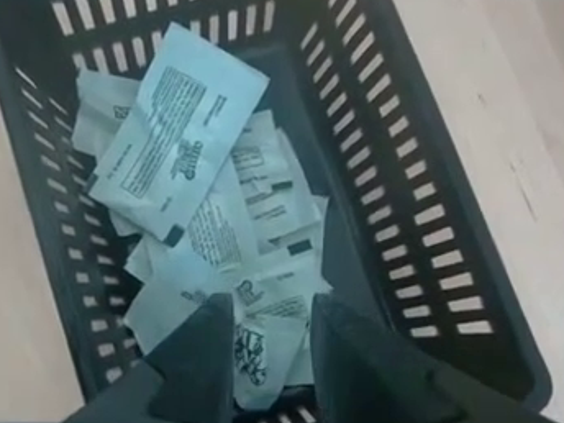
**Question:** Taking the packet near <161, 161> as reference, does the black slatted bin near <292, 5> lie to the right or left of it in the picture?
**Answer:** Right

**Question:** if the fingers only open to 2 centimetres, is the packet narrow enough for them? Write 1 for yes and 0 for no.
**Answer:** 0

**Question:** Looking from the packet in the image, is the black slatted bin near <292, 5> up or down?
**Answer:** Up

